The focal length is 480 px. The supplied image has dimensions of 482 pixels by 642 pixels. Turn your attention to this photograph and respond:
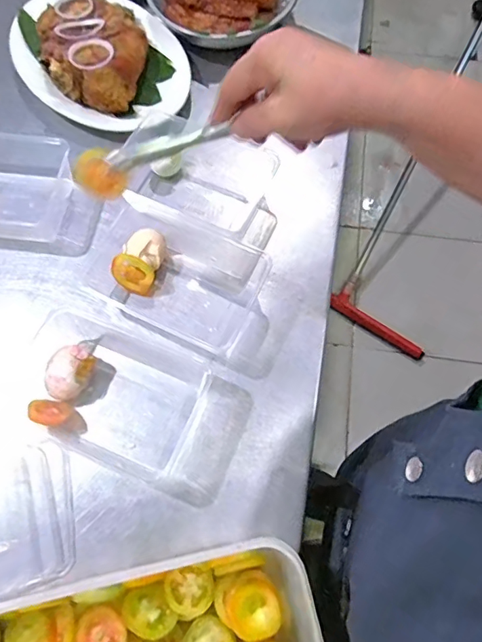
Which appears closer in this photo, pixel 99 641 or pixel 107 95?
pixel 99 641

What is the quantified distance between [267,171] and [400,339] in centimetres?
102.5

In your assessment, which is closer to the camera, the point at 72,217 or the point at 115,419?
the point at 115,419

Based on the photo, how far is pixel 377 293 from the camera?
1445 mm

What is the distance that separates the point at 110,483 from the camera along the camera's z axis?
464mm

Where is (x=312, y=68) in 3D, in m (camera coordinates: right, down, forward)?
(0.044, -0.157, 0.292)

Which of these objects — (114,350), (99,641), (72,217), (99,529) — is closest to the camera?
(99,641)

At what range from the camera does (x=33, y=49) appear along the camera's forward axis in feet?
2.148

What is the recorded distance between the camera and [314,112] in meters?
0.307

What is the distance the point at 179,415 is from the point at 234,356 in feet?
0.265

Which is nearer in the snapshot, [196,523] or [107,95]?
[196,523]

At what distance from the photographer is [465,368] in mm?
1417

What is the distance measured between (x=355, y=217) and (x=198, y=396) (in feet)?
4.199

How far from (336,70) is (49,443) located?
411 mm

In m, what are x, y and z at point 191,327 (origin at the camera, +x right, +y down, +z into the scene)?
(-0.053, 0.007, 0.516)

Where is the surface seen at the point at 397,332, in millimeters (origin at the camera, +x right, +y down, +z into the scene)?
(478, 34, 1464)

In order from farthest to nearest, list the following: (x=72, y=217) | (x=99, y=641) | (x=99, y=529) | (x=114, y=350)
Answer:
(x=72, y=217) > (x=114, y=350) > (x=99, y=529) > (x=99, y=641)

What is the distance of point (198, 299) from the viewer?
1.744 feet

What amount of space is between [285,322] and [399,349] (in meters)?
1.060

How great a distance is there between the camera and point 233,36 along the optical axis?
2.064 feet

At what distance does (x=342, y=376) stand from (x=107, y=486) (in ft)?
3.657

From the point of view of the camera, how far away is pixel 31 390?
0.497 metres

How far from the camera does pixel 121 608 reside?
1.310ft
